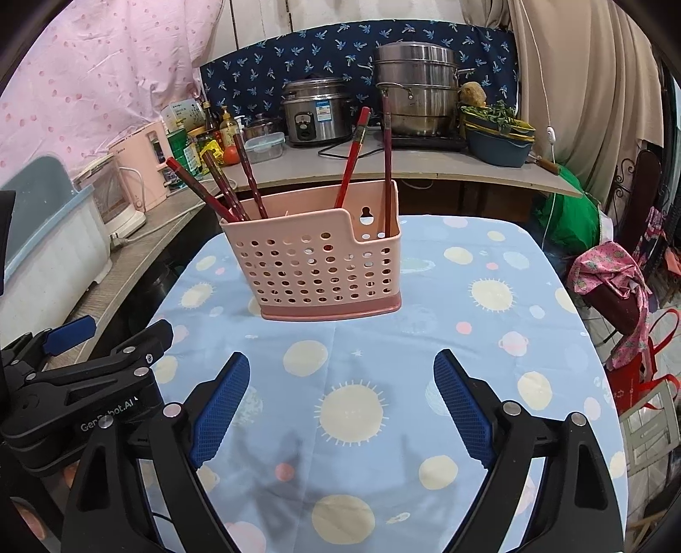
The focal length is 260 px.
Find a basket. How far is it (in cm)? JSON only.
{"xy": [310, 262], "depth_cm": 27.4}
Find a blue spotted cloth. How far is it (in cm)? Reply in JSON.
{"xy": [341, 446], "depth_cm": 21.3}
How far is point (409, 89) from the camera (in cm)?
59.7
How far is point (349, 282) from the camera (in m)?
0.291
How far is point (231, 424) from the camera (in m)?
0.236
